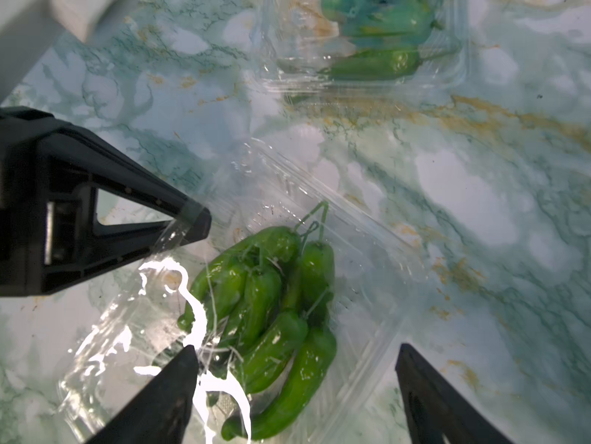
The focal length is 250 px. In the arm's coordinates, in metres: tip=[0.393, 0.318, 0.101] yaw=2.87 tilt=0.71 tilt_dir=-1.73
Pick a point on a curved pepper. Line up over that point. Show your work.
Curved pepper: at (317, 352)
Going straight down, the gripper lands at: (299, 332)
Gap right in the picture ≈ 0.010 m
Gap up in the picture ≈ -0.012 m
Picture right, in the arm's axes = (cos(yaw), sin(yaw)) = (cos(2.87), sin(2.87)) = (-0.963, 0.268)
Picture up, in the arm's axes = (-sin(yaw), cos(yaw)) = (-0.268, -0.963)
Move = gap right × picture right + gap up × picture up = 0.010 × (-0.963, 0.268) + (-0.012) × (-0.268, -0.963) = (-0.006, 0.014) m
New position = tip + move = (0.393, 0.318) + (-0.006, 0.014) = (0.387, 0.332) m
Length of the move = √((-0.006)² + 0.014²) = 0.015 m
Lined up already (within 0.02 m)? 0.015 < 0.02, so yes
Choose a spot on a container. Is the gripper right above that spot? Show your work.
Container: at (258, 193)
Going straight down, the gripper lands at: (299, 332)
Gap right in the picture ≈ -0.035 m
Gap up in the picture ≈ 0.093 m
Picture right, in the arm's axes = (cos(yaw), sin(yaw)) = (cos(2.87), sin(2.87)) = (-0.963, 0.268)
Picture up, in the arm's axes = (-sin(yaw), cos(yaw)) = (-0.268, -0.963)
Move = gap right × picture right + gap up × picture up = -0.035 × (-0.963, 0.268) + 0.093 × (-0.268, -0.963) = (0.009, -0.099) m
New position = tip + move = (0.393, 0.318) + (0.009, -0.099) = (0.402, 0.219) m
Length of the move = √(0.009² + (-0.099)²) = 0.099 m
Lined up (within 0.02 m)? 0.099 ≥ 0.02, so no
